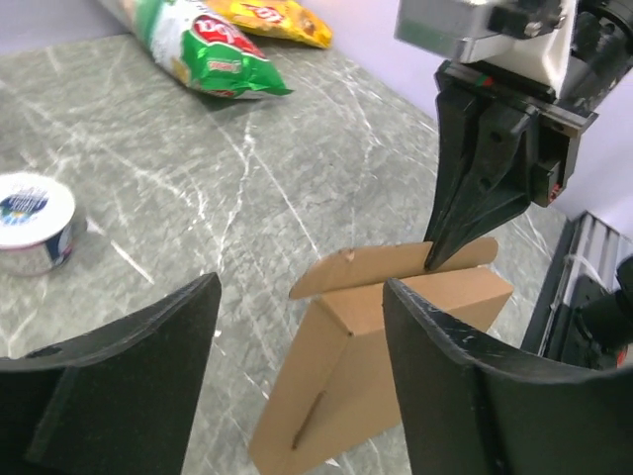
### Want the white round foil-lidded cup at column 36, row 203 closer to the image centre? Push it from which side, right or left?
left

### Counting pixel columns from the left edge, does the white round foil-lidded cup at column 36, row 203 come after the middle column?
no

